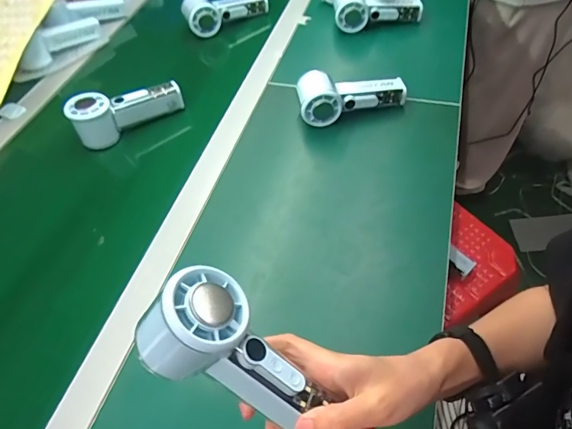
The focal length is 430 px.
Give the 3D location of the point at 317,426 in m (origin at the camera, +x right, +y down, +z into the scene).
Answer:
(0.020, 0.132, 0.266)

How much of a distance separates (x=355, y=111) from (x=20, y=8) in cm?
61.6

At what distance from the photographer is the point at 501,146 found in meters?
1.25

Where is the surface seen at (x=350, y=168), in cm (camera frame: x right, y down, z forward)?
(8.7, -6.1, 56.7)

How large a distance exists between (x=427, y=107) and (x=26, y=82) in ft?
2.20

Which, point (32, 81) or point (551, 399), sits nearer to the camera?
point (551, 399)

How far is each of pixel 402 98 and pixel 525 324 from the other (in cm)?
36.6

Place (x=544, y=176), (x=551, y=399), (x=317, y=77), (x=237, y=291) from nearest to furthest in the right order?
(x=237, y=291) → (x=551, y=399) → (x=317, y=77) → (x=544, y=176)

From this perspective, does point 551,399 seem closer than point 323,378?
No

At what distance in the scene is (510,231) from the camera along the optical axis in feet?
4.42

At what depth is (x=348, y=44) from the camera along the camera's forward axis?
2.861 feet

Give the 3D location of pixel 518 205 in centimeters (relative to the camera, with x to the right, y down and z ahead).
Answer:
(78.7, -3.0, 139.4)

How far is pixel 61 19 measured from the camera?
0.86 meters

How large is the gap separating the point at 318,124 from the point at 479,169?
36.40 inches

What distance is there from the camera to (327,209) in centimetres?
52.9

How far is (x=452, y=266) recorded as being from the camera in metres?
0.75

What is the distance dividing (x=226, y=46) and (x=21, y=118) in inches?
14.60

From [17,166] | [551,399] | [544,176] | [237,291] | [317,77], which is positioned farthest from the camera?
[544,176]

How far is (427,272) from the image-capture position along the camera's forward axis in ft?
1.45

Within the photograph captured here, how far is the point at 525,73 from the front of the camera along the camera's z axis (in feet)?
3.50

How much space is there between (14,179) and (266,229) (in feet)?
1.71

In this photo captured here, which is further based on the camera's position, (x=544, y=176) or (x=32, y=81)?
(x=544, y=176)

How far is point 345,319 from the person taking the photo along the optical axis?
0.44m
